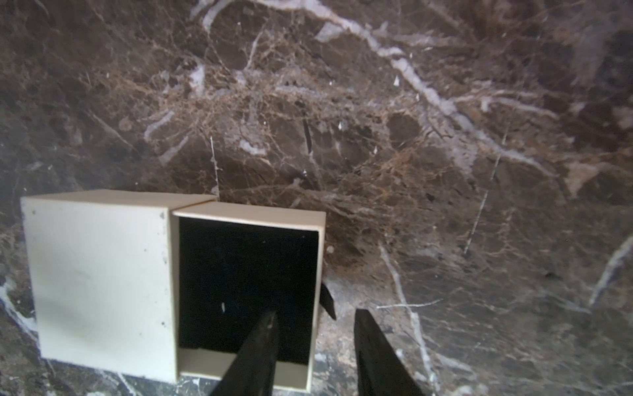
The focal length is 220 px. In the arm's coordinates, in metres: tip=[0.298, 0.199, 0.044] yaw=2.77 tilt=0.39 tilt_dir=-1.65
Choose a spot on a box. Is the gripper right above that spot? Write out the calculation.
Box: pixel (159, 274)
Spot straight below the gripper: (318, 315)
Offset right in the image ≈ -0.069 m
Offset up in the image ≈ 0.018 m
Image right, in the arm's axes = (cos(yaw), sin(yaw)) = (cos(2.77), sin(2.77)) = (-0.932, 0.363)
Image up, in the arm's axes = (-sin(yaw), cos(yaw)) = (-0.363, -0.932)
Move = offset right * image right + offset up * image up = -0.069 * (-0.932, 0.363) + 0.018 * (-0.363, -0.932) = (0.058, -0.042) m
Goal = tip + move = (0.298, 0.199) + (0.058, -0.042) = (0.356, 0.157) m
Distance to move = sqrt(0.058^2 + (-0.042)^2) = 0.072 m
Lined up (within 0.02 m)? 0.072 >= 0.02, so no
